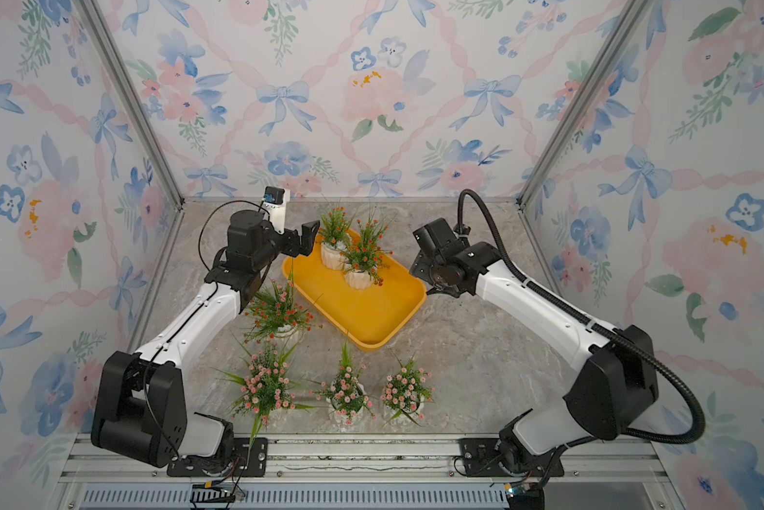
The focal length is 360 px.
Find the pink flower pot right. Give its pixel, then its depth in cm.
(403, 396), 69.1 cm
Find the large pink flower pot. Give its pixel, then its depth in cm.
(267, 387), 69.3 cm
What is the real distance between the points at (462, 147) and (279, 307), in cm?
74.0
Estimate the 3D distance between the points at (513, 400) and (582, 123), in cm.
75.3
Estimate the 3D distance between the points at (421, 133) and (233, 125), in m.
0.550
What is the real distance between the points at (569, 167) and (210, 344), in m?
1.070
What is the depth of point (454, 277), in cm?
60.4
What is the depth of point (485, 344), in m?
0.917
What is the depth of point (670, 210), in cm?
75.6
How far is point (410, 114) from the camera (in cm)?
102.9
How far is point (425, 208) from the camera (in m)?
1.209
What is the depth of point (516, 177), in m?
1.206
